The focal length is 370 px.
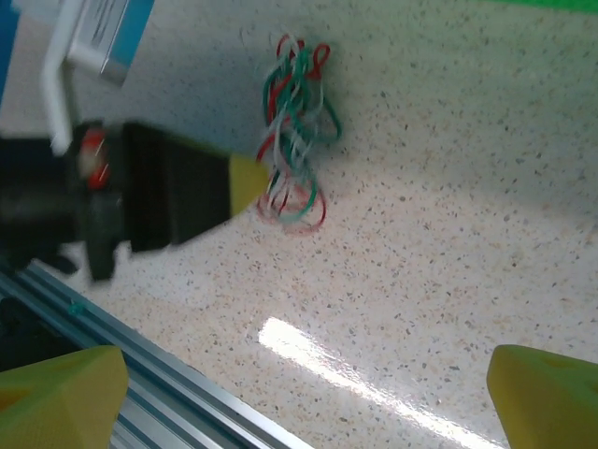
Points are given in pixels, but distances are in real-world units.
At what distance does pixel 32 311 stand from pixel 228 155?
38.7cm

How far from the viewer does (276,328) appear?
281mm

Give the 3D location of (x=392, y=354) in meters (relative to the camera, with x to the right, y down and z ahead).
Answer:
(0.061, 0.083, 0.240)

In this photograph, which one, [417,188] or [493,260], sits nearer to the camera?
[493,260]

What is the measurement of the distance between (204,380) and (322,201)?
183 millimetres

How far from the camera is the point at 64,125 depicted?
6.09 inches

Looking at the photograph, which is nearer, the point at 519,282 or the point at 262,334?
the point at 519,282

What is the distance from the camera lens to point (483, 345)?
0.22 m

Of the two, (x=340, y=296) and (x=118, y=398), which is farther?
(x=340, y=296)

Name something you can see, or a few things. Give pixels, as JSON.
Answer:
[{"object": "cables", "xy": [293, 122]}]

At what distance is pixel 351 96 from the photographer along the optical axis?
0.863 feet

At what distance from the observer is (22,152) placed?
6.47 inches

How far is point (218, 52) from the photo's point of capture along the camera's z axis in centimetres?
32.2

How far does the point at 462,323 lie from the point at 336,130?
6.09 inches

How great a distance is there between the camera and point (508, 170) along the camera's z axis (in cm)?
21.6

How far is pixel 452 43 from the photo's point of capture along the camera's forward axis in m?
0.23

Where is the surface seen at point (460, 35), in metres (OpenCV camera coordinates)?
(0.102, -0.123, 0.232)

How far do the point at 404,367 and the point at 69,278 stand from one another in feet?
1.20
